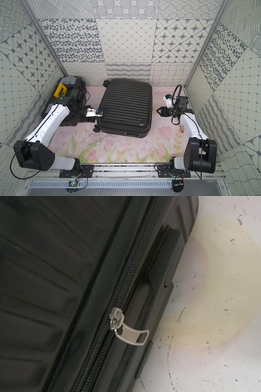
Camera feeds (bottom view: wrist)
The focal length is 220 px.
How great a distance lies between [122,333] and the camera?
15.6cm

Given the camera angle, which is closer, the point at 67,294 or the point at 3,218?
the point at 3,218

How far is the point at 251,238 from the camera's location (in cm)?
24.4

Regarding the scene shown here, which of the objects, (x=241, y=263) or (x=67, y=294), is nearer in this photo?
(x=67, y=294)

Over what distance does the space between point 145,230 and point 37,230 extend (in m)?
0.071

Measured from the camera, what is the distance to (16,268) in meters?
0.101

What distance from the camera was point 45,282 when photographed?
0.369 ft

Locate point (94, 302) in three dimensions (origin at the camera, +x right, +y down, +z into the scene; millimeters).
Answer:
(-21, 5, 135)

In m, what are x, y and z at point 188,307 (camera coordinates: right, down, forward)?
(0.065, 0.015, 0.247)

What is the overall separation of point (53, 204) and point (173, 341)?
0.180 m

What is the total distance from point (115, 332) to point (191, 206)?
0.165 metres

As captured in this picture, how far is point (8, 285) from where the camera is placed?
0.100 metres

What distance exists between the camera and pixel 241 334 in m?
0.214

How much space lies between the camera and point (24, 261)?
0.102 metres

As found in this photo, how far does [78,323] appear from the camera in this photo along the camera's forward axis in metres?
0.132

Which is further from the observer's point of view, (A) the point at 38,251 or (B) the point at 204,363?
(B) the point at 204,363

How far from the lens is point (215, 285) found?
24.3 cm

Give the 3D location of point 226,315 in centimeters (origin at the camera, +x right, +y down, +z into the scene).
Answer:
(10.0, 2.1, 22.7)

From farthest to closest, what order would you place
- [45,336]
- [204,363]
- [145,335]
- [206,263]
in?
1. [206,263]
2. [204,363]
3. [145,335]
4. [45,336]

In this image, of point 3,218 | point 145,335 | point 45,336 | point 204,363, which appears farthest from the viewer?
point 204,363

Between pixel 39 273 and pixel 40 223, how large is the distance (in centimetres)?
2.1

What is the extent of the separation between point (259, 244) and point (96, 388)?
0.702 feet

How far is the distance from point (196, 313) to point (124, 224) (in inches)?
5.50
